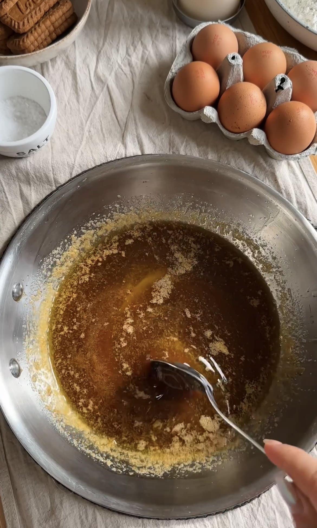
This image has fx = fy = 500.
Does a 1.2 in opening suffice to grasp the brown egg at 242,107 across its width? Yes or no?
No.
Report the point-to-point distance between the metal spoon at 200,384 and the brown egg at 242,107. Answer in inches.
9.2 in.
Depth to the metal spoon, please. Answer in inches.
16.1 in.
Give me the depth of the brown egg at 242,107. Answer in inches.
16.6 in.
